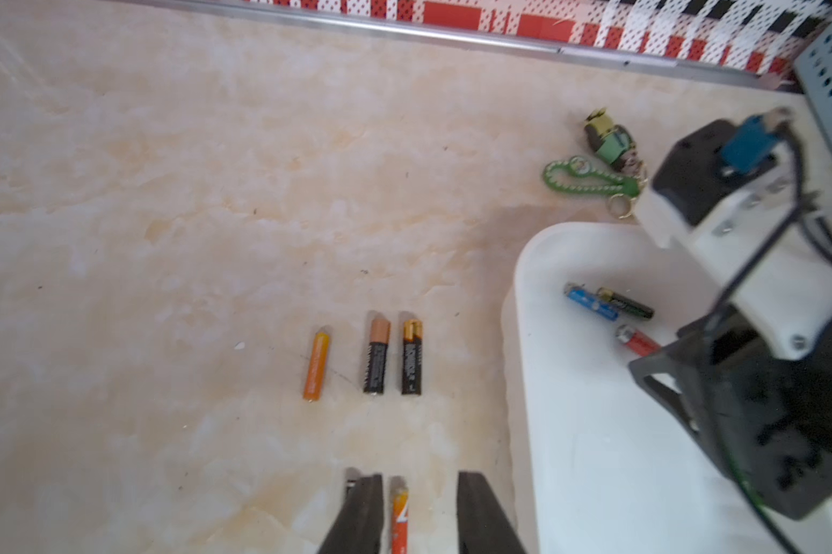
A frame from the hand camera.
Operator: Could you work out how far sideways the hand needs to shift to line up with the orange battery near (317,364)?
a: right 6.7 centimeters
b: left 6.7 centimeters
Robot: b
Operator: Along the line the hand is pointing, how far ahead of the fingertips does the blue battery near (574,290) lie?
a: 10.7 centimeters
b: 19.2 centimeters
Robot: b
Operator: The blue battery near (574,290), relative to the gripper: left side or right side?
a: right
b: left
Robot: a
Operator: I'd like the distance from the camera to the orange battery near (317,364).
a: 38.5 centimeters
b: 9.8 centimeters
c: 24.4 centimeters
d: 15.5 centimeters
Robot: c
